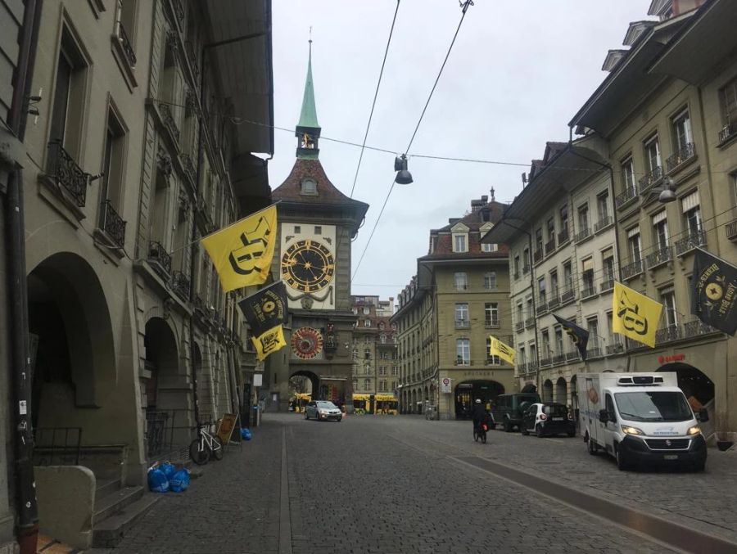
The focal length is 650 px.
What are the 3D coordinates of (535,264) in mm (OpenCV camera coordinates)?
(10812, -797, 42188)

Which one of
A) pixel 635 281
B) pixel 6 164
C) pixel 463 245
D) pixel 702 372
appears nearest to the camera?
pixel 6 164

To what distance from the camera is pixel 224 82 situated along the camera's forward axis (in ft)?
80.7

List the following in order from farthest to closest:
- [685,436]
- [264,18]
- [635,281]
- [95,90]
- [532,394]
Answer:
[532,394] → [635,281] → [264,18] → [685,436] → [95,90]

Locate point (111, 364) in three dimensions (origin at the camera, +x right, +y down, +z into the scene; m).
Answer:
(-4.34, 1.48, 11.00)

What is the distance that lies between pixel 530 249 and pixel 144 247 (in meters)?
33.8

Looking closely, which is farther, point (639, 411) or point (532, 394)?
point (532, 394)

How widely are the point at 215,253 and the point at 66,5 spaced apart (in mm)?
6854

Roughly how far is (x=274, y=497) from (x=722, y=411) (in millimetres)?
16622

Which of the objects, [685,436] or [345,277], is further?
[345,277]

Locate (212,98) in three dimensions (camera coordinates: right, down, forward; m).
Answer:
(-5.68, -6.49, 23.66)

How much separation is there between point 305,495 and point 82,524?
15.9 ft

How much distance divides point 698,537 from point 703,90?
787 inches

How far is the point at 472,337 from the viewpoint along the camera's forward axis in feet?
185

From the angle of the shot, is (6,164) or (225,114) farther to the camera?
(225,114)

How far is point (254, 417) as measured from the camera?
114 feet

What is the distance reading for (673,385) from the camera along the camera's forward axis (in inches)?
673

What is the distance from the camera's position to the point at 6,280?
21.1 ft

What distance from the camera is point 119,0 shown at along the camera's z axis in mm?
10969

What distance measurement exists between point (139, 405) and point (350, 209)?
179 ft

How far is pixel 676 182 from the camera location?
24828mm

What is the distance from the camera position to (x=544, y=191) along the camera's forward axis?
124ft

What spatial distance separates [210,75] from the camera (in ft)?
75.0
